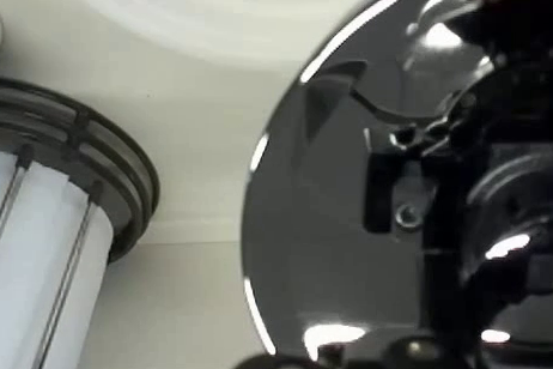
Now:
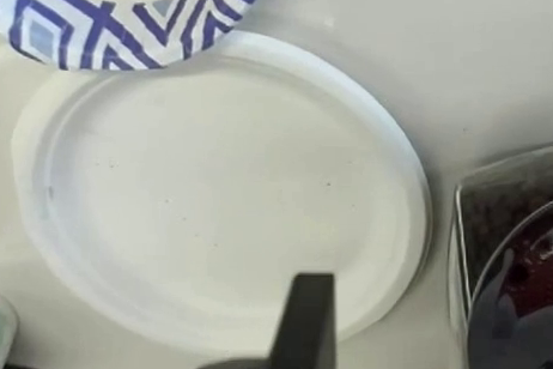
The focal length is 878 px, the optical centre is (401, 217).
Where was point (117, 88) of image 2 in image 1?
out of view
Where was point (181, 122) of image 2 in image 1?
out of view
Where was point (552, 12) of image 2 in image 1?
out of view
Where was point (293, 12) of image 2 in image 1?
out of view
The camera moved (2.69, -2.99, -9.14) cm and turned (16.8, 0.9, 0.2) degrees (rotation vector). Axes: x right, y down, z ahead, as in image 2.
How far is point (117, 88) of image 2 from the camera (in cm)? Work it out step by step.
In image 1: out of view, so can't triangulate
Depth ≈ 44.3 cm
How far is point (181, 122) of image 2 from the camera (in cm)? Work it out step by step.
In image 1: out of view, so can't triangulate
Depth ≈ 46.2 cm
